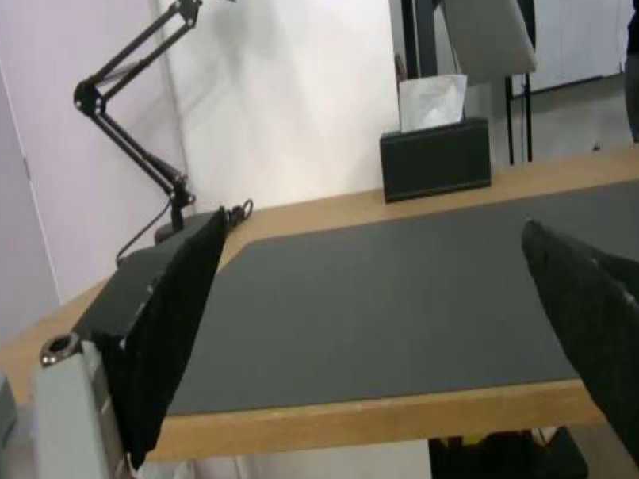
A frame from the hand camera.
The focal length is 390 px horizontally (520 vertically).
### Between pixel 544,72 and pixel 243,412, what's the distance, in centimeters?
292.1

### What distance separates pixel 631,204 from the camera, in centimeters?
46.1

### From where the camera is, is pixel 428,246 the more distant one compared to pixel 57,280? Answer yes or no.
No.

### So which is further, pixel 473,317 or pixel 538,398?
pixel 473,317

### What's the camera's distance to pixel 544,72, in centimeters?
253.5

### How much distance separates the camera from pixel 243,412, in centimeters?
28.9

